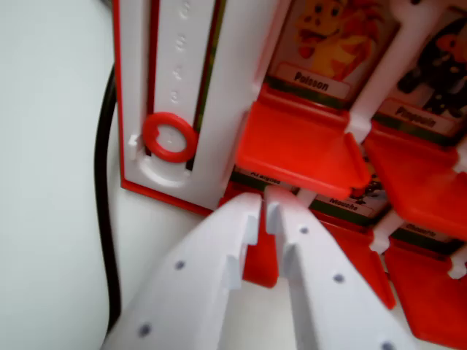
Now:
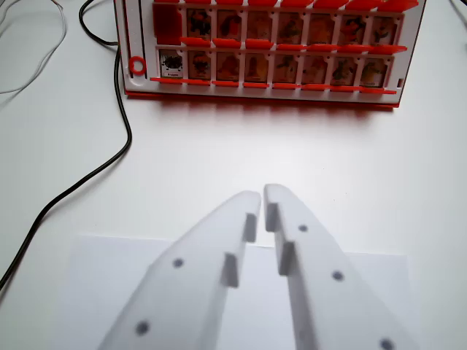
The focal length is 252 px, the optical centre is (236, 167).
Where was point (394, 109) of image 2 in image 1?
out of view
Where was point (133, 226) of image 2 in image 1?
out of view
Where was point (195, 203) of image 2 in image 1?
out of view
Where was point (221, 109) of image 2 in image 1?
hidden
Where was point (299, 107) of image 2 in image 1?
out of view
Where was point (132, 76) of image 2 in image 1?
[148, 156]
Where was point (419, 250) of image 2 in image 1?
out of view
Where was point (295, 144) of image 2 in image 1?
out of view
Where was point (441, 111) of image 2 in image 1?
out of view
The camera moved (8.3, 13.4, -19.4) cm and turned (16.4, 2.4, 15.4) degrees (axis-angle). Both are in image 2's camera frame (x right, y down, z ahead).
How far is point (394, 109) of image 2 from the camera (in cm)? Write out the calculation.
Same point in image 1: out of view, so can't triangulate
Estimated depth ≈ 28.5 cm
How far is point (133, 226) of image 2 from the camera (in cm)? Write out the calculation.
Same point in image 1: out of view, so can't triangulate
Estimated depth ≈ 23.3 cm
